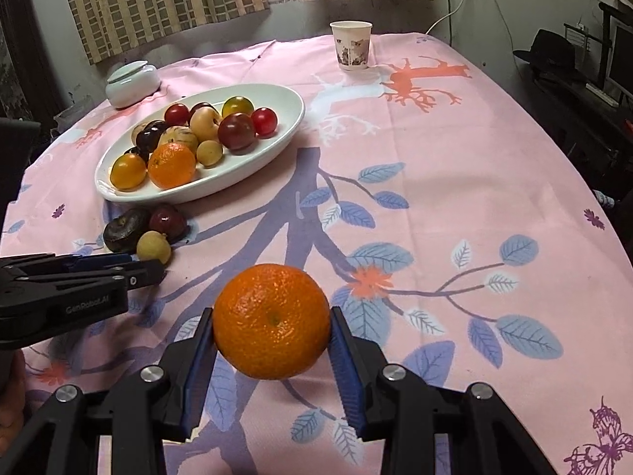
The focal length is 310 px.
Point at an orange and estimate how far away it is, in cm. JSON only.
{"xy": [271, 316], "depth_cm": 10.1}
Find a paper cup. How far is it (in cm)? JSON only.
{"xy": [351, 34], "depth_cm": 40.2}
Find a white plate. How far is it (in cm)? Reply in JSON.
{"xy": [285, 101], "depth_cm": 34.2}
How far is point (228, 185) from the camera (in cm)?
25.4
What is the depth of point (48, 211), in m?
0.348
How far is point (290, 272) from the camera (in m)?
0.113
